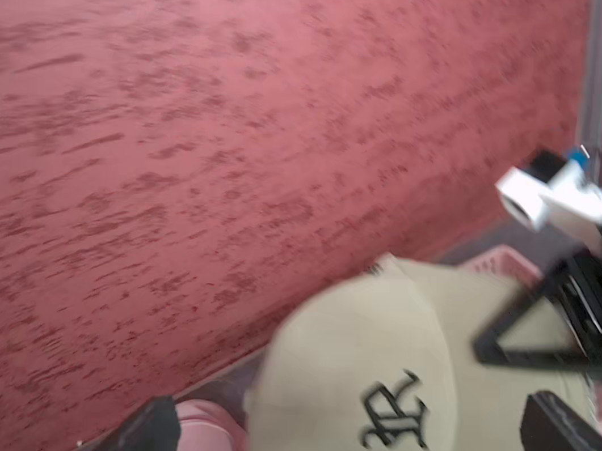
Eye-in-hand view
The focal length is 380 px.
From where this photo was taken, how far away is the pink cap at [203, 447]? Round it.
Approximately 18 inches.
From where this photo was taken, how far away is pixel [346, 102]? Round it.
Approximately 22 inches.
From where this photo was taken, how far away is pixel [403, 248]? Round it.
Approximately 28 inches.
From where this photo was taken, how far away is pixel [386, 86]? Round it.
Approximately 22 inches.
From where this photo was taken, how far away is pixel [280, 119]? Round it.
Approximately 21 inches.
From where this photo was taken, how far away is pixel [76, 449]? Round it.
Approximately 26 inches.
